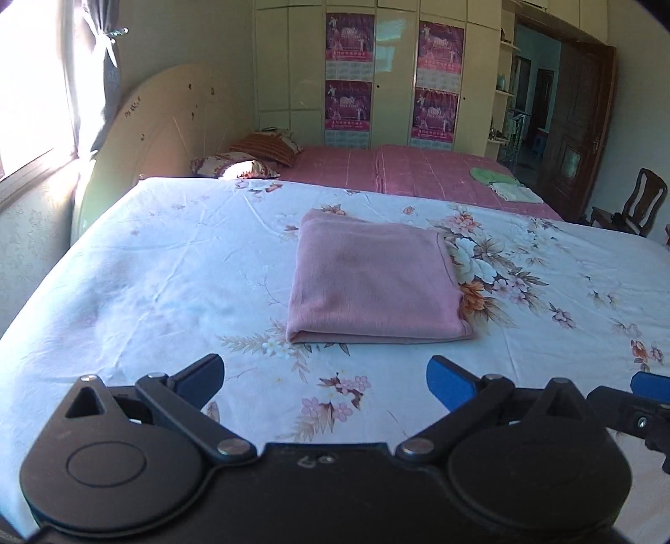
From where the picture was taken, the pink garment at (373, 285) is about 17in away.
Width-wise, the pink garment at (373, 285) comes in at 9in.
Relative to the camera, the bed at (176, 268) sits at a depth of 19in.
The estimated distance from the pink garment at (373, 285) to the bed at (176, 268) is 13in.
